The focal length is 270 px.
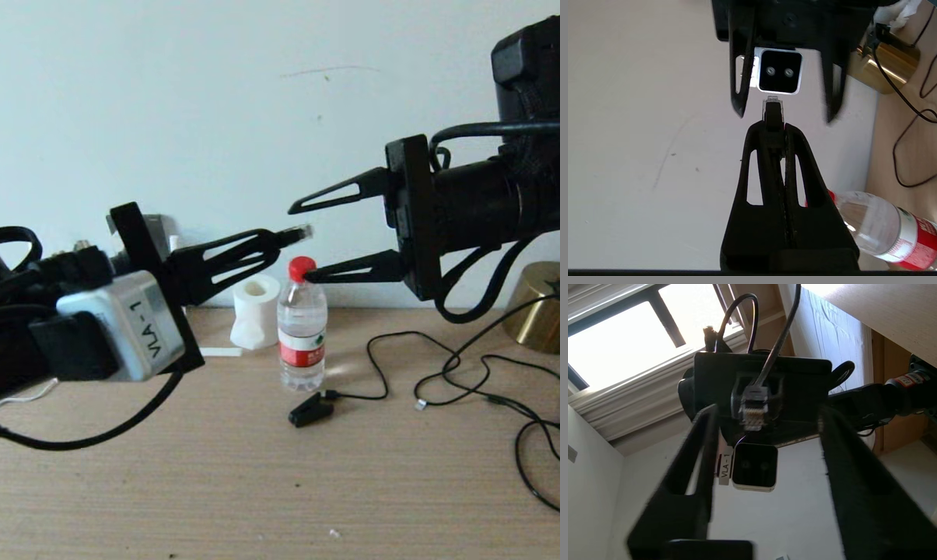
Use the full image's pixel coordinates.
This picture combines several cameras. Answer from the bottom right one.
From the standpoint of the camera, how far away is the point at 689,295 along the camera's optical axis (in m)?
2.286

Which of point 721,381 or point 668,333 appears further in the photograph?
point 668,333

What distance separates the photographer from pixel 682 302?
7.570 ft

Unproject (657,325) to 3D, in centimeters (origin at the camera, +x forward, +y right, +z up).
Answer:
(237.9, -85.9, 87.4)

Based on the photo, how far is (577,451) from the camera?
2324 millimetres

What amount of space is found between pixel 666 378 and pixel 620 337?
53.7 centimetres

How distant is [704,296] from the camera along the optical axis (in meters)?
2.313

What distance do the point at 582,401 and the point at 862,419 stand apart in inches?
107.19

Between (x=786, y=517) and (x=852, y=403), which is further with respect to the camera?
(x=786, y=517)

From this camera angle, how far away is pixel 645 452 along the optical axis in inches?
114.33

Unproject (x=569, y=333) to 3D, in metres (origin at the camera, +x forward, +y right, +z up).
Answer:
(2.279, -1.603, 0.776)

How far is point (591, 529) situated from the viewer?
2.088m

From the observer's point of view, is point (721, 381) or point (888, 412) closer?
point (721, 381)

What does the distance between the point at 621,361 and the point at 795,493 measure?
2004 mm

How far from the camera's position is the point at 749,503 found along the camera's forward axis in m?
2.126

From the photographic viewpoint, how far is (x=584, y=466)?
232.8 cm

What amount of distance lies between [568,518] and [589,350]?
1466 millimetres
